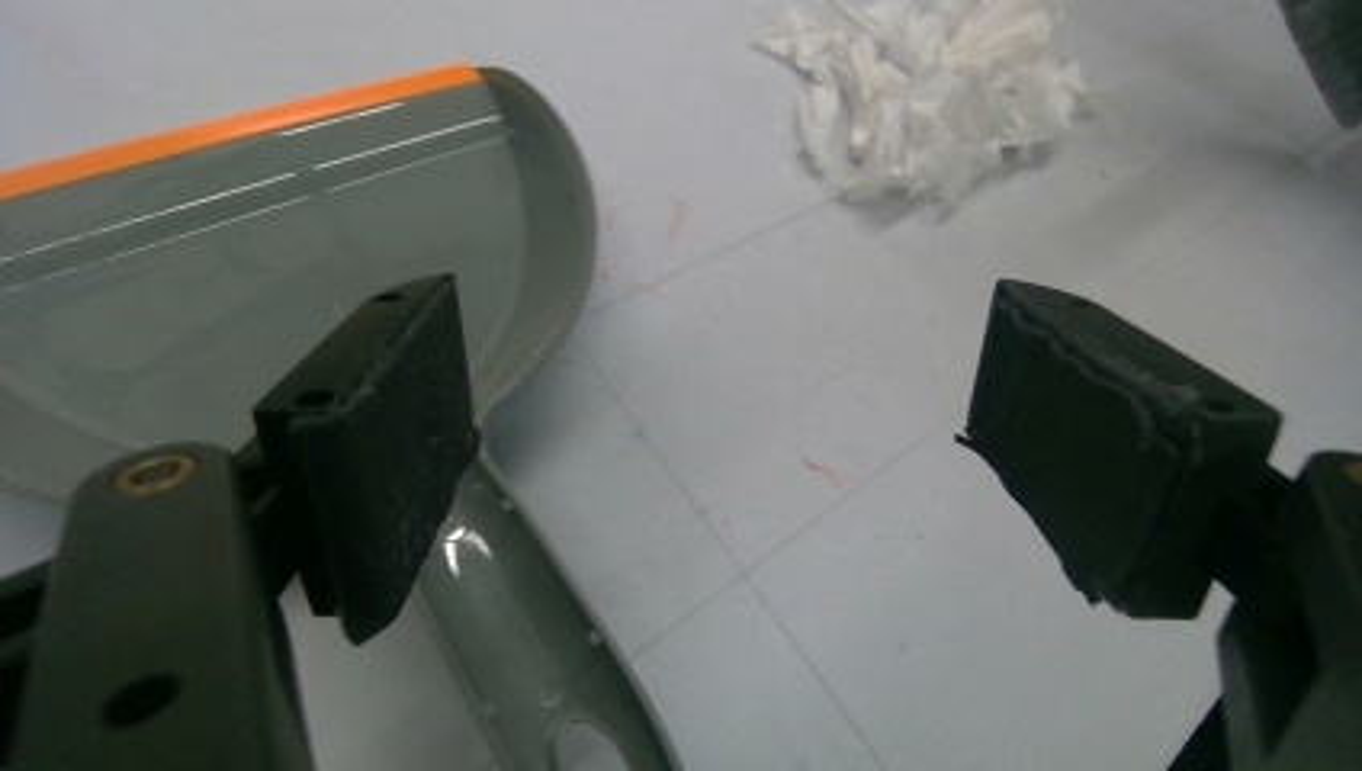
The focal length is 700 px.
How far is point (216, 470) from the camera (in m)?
0.069
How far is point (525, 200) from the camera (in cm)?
23.3
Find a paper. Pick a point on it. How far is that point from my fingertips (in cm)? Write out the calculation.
Where the fingertips would meet: at (712, 355), depth ≈ 10.8 cm
Paper: at (942, 88), depth ≈ 25.2 cm
Forward = object depth − fingertip depth = 25.2 − 10.8 = 14.4 cm
Right of the fingertips ≈ 9.0 cm
Down from the fingertips ≈ -10.4 cm
Straight-line distance = √(forward² + right² + down²) = √(14.4² + 9.0² + (-10.4)²) = 19.9 cm
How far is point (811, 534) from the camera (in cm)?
19.8
